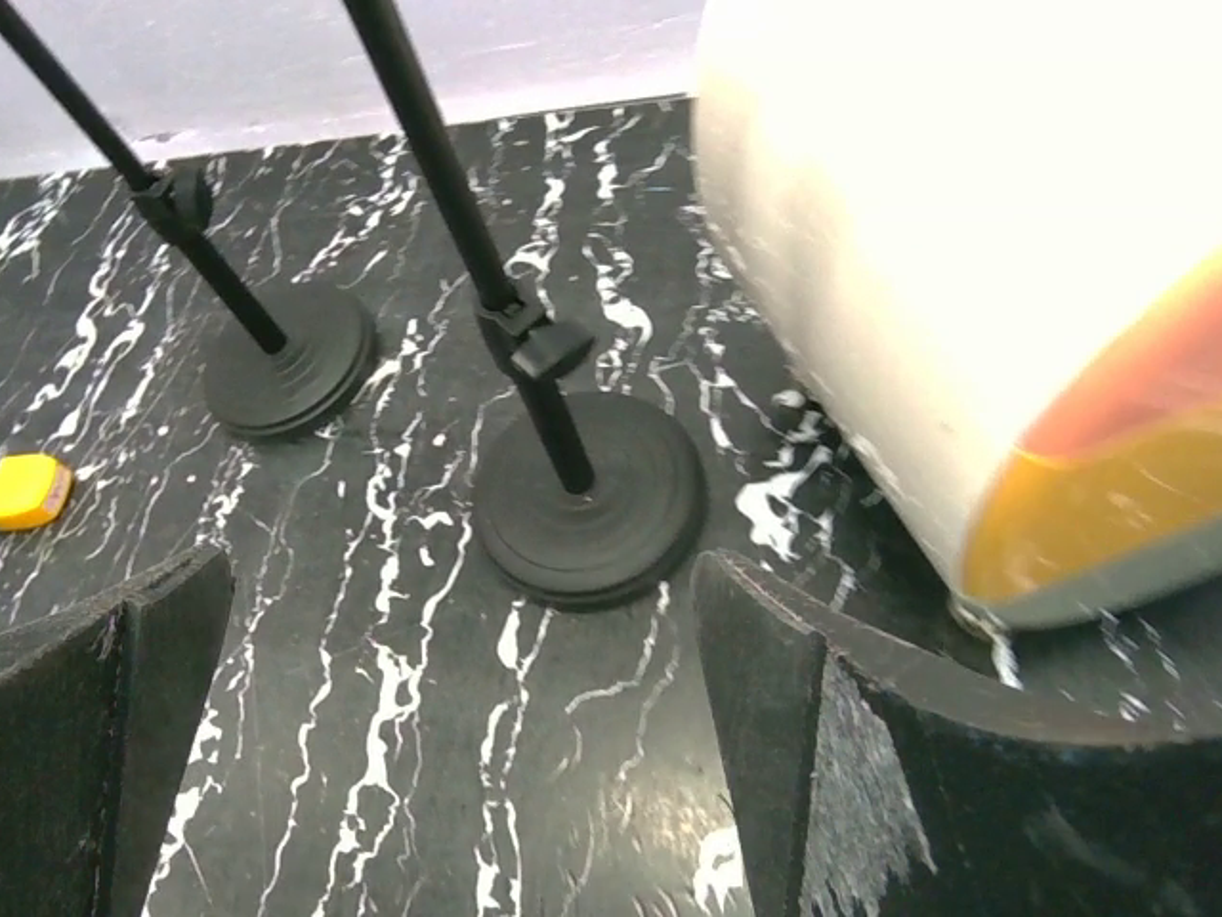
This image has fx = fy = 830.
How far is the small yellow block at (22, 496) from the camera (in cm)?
49.8
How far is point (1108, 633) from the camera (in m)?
0.308
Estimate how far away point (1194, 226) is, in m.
0.135
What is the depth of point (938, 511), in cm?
21.8
